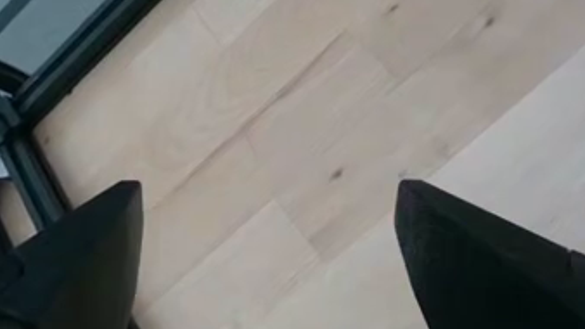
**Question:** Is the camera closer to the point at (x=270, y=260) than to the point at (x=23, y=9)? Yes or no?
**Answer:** Yes.

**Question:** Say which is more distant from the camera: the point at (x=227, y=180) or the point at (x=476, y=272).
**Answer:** The point at (x=227, y=180).

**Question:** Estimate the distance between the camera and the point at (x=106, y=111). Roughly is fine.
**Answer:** 15 inches.

